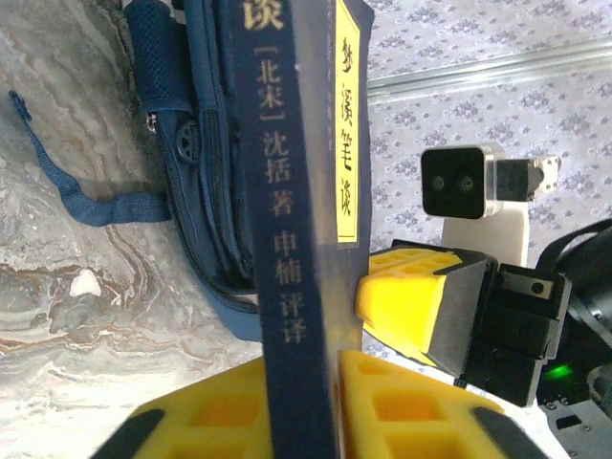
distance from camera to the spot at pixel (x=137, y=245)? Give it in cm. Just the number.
28.1
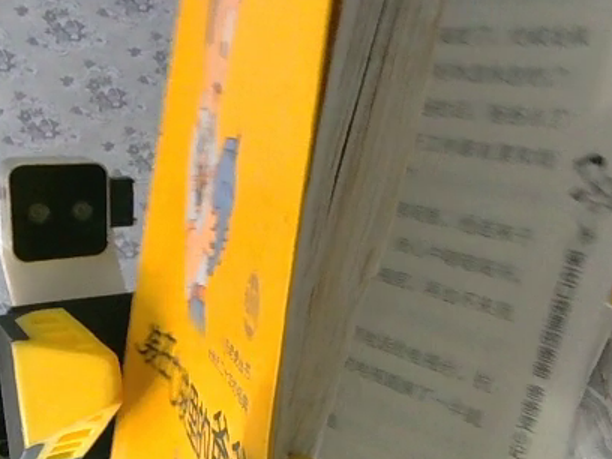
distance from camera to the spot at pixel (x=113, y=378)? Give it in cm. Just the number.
17.3
